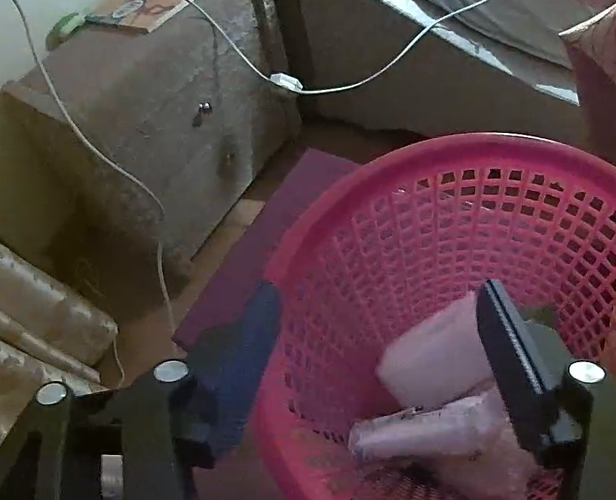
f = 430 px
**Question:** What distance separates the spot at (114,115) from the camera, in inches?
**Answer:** About 22.2in.

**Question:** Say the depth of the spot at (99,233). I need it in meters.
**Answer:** Its depth is about 0.949m.

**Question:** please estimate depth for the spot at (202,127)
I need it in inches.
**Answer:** Roughly 28.0in.

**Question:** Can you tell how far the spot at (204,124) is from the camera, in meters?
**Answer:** That's 0.716m.

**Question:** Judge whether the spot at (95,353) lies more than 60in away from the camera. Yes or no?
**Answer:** No.

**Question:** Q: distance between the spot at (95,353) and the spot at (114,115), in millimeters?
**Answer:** About 433mm.

